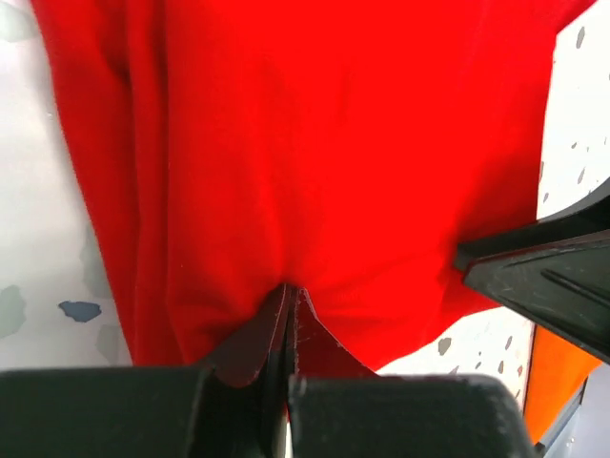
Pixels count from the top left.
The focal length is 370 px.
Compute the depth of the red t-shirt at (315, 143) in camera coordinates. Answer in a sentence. The camera is 146 millimeters from the red t-shirt at (315, 143).
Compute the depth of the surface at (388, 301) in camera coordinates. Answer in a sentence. The camera is 187 millimeters from the surface at (388, 301).
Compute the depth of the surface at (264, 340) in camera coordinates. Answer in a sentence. The camera is 90 millimeters from the surface at (264, 340).
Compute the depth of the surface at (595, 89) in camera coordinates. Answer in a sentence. The camera is 346 millimeters from the surface at (595, 89).
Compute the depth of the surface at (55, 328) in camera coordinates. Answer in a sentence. The camera is 107 millimeters from the surface at (55, 328).
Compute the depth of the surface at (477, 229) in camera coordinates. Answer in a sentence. The camera is 229 millimeters from the surface at (477, 229).
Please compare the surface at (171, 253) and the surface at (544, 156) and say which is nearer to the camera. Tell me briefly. Closer: the surface at (171, 253)
